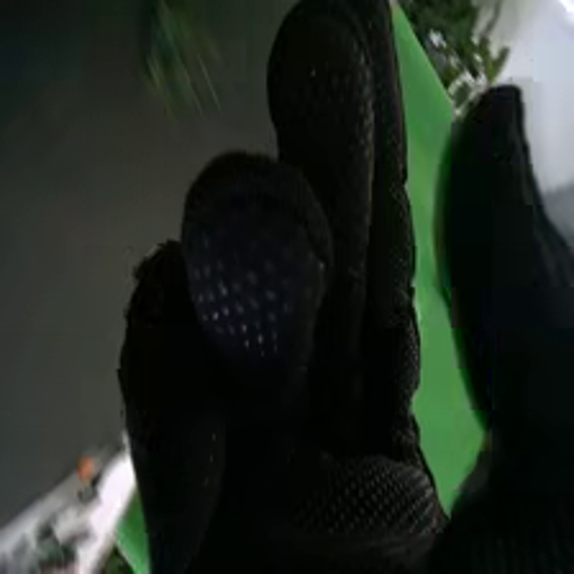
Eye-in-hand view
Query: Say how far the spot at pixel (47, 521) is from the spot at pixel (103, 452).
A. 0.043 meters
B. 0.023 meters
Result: A
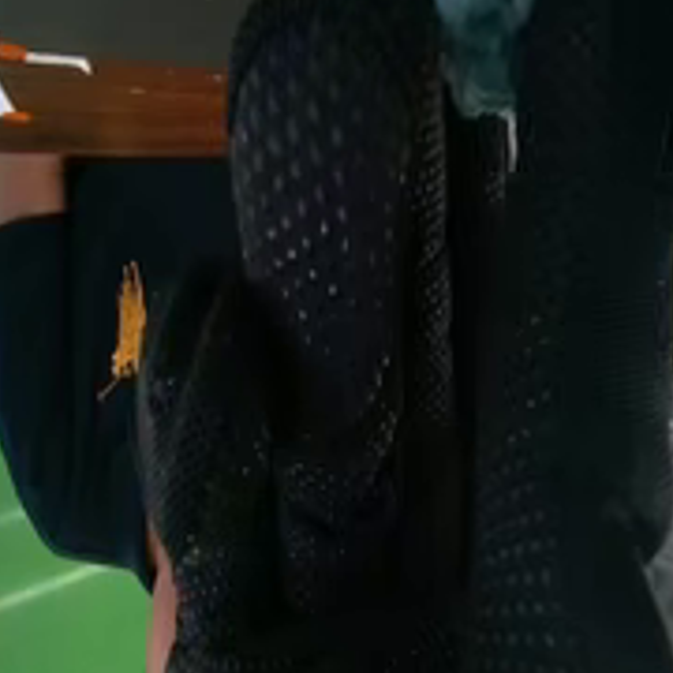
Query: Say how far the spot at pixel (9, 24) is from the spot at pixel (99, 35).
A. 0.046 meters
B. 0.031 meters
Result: B
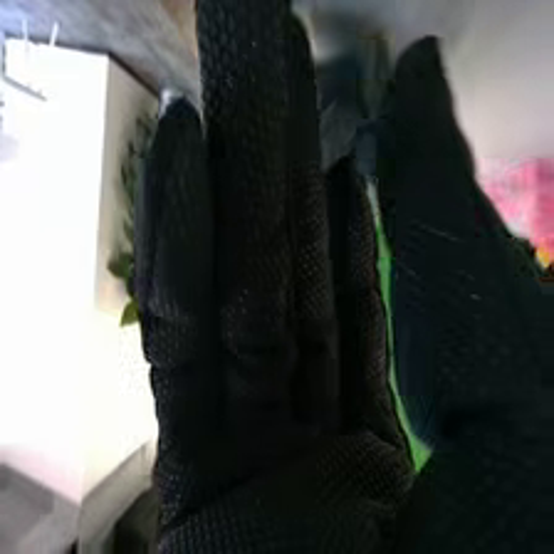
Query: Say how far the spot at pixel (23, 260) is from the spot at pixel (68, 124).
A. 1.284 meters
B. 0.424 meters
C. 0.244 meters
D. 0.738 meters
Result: D
